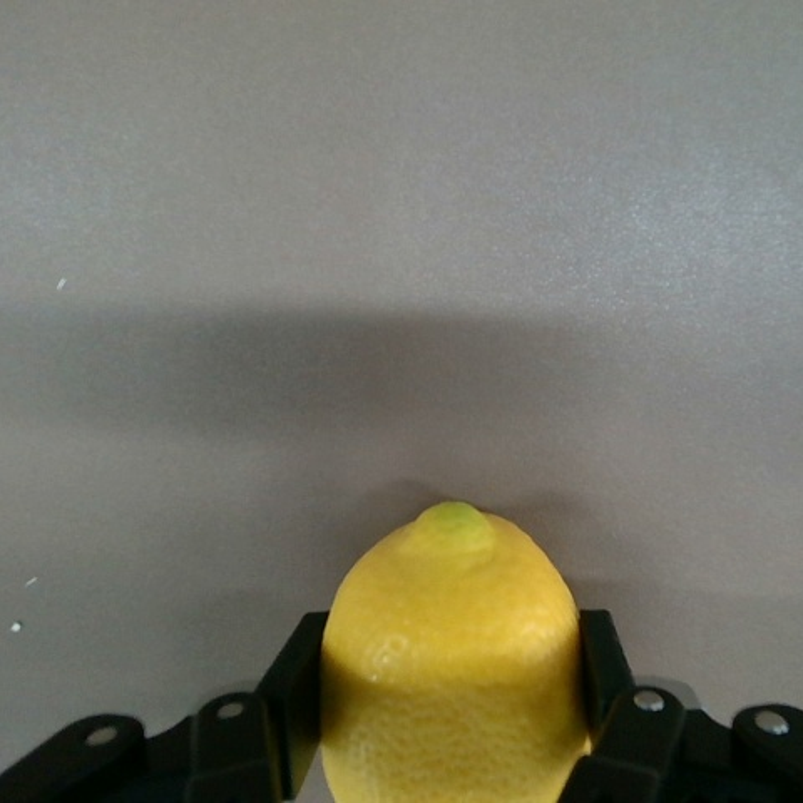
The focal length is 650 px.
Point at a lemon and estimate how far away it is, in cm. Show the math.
Position in the image: (452, 644)
Edge pixels: (322, 652), (577, 652)
Apparent size = 577 - 322 = 255 px
True size ≈ 5.4 cm
Depth = focal length · true size / apparent size = 650 · 5.4 / 255 = 13.8 cm
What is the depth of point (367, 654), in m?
0.128
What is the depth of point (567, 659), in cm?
13.5
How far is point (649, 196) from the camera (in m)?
0.156
